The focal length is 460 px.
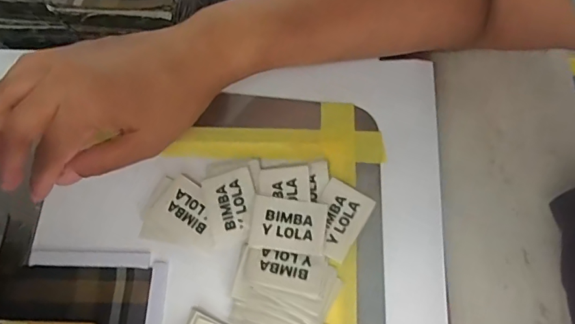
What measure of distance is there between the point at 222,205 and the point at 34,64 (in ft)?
0.472

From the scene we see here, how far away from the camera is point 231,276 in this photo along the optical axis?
302 mm

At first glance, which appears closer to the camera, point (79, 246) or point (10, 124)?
point (10, 124)

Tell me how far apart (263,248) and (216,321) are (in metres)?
0.053

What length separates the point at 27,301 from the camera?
30.9 centimetres

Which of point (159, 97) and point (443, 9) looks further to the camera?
point (443, 9)

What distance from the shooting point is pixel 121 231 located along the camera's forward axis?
31.6 cm

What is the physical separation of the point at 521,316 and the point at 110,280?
27.1cm

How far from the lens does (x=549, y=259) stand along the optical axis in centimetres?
31.6

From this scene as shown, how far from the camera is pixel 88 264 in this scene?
312 millimetres

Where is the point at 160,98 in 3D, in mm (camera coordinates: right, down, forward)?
(-76, -38, 277)

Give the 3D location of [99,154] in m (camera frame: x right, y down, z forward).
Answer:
(-0.117, -0.005, 0.288)

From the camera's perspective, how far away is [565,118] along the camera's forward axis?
1.111 ft

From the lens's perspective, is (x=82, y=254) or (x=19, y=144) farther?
(x=82, y=254)

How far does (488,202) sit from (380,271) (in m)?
0.098

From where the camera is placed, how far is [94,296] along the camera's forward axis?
0.305 meters

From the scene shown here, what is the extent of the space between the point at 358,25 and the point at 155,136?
0.149m

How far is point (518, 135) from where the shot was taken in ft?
1.120

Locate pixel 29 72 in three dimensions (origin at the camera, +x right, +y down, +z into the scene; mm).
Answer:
(-152, -53, 273)

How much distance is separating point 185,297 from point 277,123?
137 mm

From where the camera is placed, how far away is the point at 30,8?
34.4 centimetres
